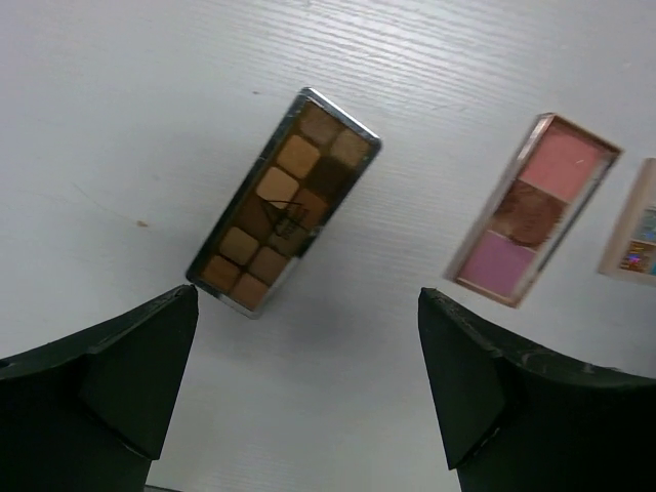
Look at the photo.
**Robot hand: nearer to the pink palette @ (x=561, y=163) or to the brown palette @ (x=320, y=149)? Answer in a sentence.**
Closer one's the brown palette.

